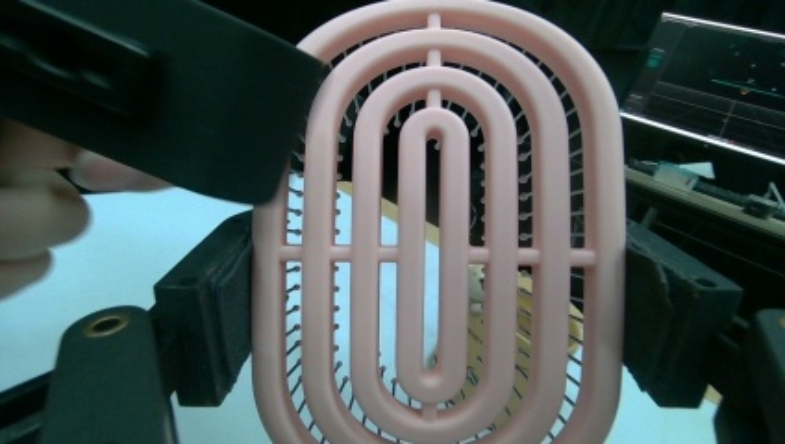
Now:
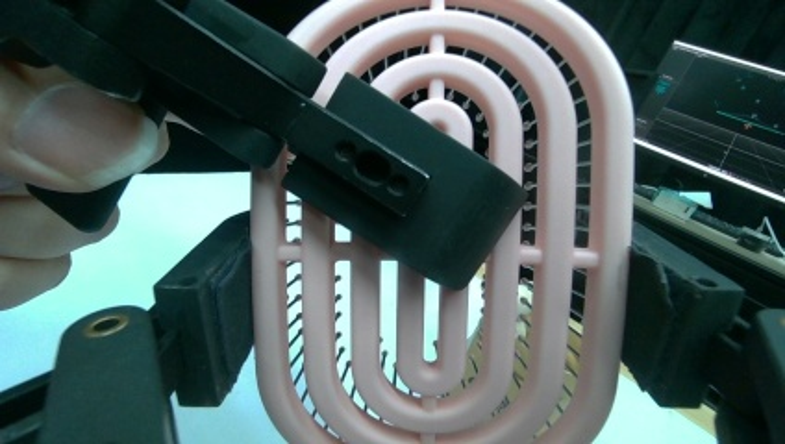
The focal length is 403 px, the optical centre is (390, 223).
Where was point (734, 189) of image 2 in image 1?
[736, 157]
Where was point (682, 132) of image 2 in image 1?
[678, 104]
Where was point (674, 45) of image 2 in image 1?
[663, 17]
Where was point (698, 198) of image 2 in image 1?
[700, 169]
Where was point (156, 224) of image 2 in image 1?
[145, 233]
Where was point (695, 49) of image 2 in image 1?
[685, 19]
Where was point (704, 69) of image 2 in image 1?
[696, 39]
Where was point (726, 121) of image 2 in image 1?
[723, 89]
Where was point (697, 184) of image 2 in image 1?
[697, 155]
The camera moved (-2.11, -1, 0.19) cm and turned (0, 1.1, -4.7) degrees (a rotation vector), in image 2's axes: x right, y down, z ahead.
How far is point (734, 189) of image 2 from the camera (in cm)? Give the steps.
Same point in image 1: (736, 157)
Lens distortion: small
Without the rotation = (736, 157) rotated by (0, -1.1, 4.7) degrees = (727, 186)
Parallax in x = 727 − 734 = -7 px, too small to triangulate
Depth ≈ 133.4 cm
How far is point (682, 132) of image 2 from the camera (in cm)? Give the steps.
Same point in image 1: (678, 104)
Lens distortion: small
Without the rotation = (678, 104) rotated by (0, -1.1, 4.7) degrees = (675, 129)
Parallax in x = 675 − 682 = -7 px, too small to triangulate
Depth ≈ 134.3 cm
